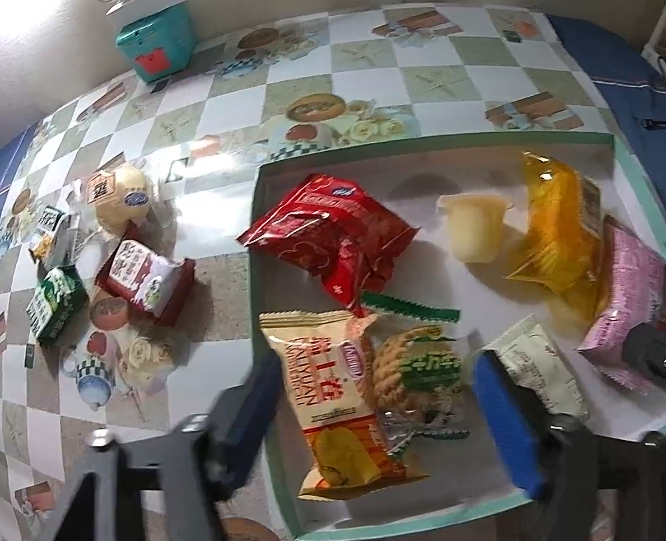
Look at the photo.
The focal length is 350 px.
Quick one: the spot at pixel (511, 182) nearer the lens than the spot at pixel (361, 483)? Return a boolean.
false
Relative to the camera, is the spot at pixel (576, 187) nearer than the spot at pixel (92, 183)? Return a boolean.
true
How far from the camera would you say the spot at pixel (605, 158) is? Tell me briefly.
About 21.7 cm.
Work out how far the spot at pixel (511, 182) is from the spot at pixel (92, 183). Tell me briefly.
Around 33.8 cm.
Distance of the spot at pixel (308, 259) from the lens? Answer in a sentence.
That's 20.5 cm.
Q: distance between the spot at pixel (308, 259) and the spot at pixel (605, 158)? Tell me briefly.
About 26.4 cm.
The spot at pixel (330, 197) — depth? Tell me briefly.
20.0 cm, roughly.
